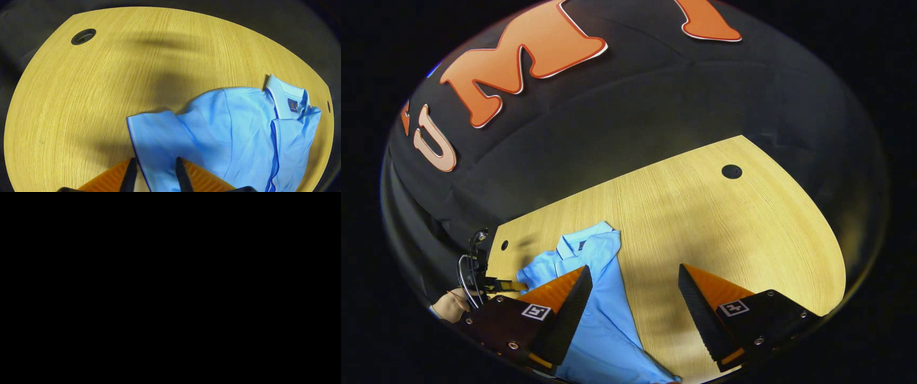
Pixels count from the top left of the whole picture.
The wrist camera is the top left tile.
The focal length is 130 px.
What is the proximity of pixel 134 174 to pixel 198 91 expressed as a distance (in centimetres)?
14.0

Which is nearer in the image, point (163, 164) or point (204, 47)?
point (163, 164)

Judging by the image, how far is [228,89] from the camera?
0.173 metres

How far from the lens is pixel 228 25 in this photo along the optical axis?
0.244 meters

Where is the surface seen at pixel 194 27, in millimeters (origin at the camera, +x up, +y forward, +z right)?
(156, 228, 51)

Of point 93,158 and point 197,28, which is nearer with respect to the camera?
point 93,158

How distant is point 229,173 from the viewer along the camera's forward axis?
13.5cm

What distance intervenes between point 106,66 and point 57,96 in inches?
3.79

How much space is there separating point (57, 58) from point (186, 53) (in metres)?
0.244

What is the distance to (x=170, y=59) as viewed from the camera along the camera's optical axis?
19.1 cm

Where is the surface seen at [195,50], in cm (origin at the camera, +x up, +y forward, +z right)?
(8.3, 20.2, 4.2)

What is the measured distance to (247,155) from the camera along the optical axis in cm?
14.7

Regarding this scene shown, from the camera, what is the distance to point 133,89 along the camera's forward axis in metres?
0.167

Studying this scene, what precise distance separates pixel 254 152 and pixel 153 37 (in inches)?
10.23

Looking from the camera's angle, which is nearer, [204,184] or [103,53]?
[204,184]

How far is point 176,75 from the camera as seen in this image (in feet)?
0.596

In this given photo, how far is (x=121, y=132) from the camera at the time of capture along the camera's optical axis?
0.145 meters
